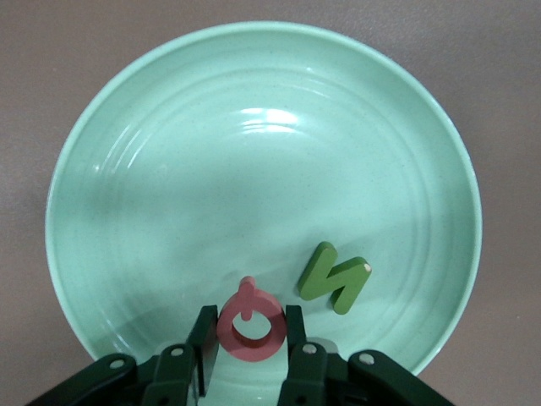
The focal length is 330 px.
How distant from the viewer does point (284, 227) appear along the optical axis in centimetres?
16.7

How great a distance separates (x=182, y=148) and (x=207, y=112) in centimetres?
2.1

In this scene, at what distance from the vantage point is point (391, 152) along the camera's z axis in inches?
6.12

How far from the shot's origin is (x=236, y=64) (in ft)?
0.465

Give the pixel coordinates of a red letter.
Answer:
[250,325]

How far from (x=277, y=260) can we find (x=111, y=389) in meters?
0.093

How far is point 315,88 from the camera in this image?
5.84 inches

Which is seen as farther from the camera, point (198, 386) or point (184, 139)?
point (184, 139)

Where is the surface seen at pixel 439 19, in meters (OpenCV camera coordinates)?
(0.078, -0.086, 0.151)

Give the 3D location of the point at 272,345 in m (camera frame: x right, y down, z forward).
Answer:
(0.000, 0.064, 0.149)

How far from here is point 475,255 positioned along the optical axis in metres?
0.149

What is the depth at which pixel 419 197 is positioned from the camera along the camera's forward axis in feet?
0.519

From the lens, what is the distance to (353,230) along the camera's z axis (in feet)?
0.551

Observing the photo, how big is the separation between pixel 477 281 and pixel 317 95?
135 mm

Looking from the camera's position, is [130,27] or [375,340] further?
[375,340]

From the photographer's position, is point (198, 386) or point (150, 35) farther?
point (150, 35)

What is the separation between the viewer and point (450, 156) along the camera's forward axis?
143 millimetres

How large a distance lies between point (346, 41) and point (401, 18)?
0.144 feet
